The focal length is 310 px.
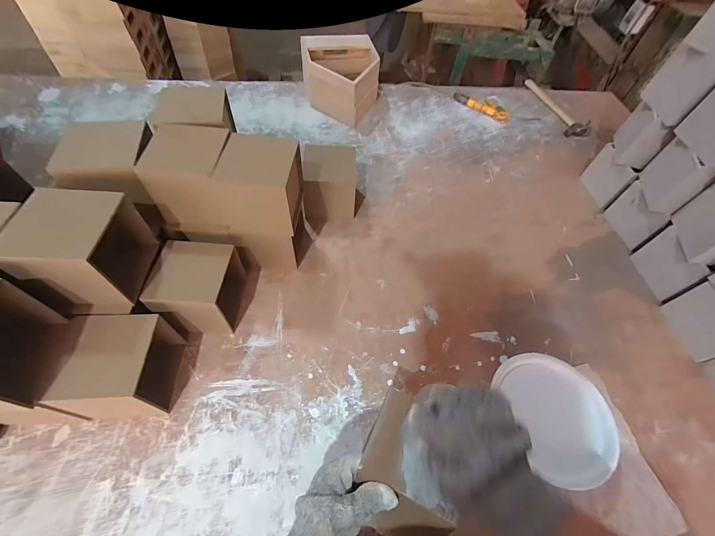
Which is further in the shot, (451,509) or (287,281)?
(287,281)

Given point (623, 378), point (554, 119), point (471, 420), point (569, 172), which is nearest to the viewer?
point (471, 420)

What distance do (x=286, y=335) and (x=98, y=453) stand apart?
0.971 ft

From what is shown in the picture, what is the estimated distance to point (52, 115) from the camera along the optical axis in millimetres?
827

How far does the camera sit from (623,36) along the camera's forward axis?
193.9cm

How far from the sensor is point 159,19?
53.89 inches

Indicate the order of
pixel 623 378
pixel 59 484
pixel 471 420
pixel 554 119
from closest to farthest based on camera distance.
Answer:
pixel 471 420 < pixel 59 484 < pixel 623 378 < pixel 554 119

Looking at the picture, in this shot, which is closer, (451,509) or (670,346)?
(451,509)

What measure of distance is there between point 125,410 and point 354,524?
37.7cm

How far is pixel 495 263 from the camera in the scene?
0.67m

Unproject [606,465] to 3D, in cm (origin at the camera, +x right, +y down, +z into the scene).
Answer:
(33.1, 26.3, 41.8)

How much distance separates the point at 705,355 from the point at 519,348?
0.33 metres

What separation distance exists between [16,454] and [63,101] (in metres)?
0.90

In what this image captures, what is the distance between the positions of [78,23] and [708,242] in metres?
1.89

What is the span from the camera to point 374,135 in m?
0.89

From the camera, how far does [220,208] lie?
0.51 metres

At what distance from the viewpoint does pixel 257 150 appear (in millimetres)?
487

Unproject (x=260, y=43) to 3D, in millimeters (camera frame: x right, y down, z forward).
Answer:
(-672, -1561, 2188)

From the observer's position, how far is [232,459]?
0.44 m

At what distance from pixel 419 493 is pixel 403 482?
0.02 m

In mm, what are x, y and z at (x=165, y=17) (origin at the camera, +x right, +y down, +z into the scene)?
(-849, -1108, 1394)

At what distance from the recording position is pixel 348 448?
0.46 metres

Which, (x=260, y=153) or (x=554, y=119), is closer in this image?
(x=260, y=153)
